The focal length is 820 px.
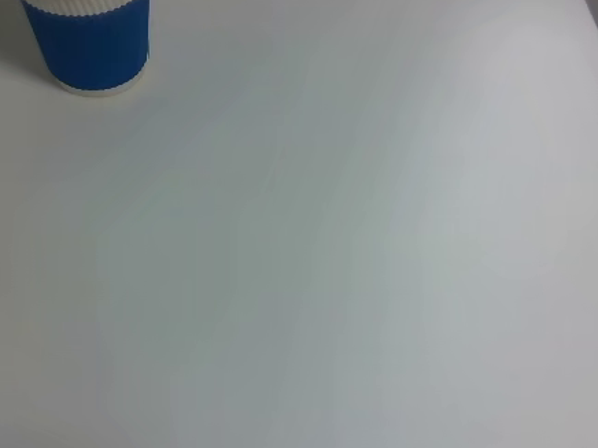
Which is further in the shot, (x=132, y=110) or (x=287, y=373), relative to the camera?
(x=132, y=110)

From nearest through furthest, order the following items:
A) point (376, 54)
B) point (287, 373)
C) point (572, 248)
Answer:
1. point (287, 373)
2. point (572, 248)
3. point (376, 54)

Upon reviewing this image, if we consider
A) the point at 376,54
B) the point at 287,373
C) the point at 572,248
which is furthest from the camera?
the point at 376,54

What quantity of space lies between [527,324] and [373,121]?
0.459ft

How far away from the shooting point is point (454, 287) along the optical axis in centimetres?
39.4

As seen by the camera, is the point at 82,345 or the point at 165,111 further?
the point at 165,111

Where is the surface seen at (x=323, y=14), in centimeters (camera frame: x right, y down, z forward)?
(1.5, -12.9, 51.1)

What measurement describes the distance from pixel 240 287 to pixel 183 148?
0.093 meters

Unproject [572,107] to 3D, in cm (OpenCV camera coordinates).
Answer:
(15.2, -6.5, 47.3)

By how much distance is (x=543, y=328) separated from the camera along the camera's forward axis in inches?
15.13

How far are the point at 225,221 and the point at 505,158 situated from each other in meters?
0.154

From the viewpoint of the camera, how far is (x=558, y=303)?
1.290 ft

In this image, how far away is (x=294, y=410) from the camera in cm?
35.1

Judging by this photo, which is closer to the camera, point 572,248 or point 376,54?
point 572,248

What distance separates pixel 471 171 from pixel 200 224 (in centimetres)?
14.5

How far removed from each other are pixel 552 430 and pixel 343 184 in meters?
0.154

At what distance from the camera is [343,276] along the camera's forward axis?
0.394 m

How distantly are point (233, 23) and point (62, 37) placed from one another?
4.69 inches

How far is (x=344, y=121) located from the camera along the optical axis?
45.6 centimetres

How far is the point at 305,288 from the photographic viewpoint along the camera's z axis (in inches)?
15.28

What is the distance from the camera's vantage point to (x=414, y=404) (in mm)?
357

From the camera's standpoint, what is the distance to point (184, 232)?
0.403m

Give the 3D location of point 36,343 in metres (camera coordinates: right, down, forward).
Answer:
(-0.116, 0.053, 0.360)
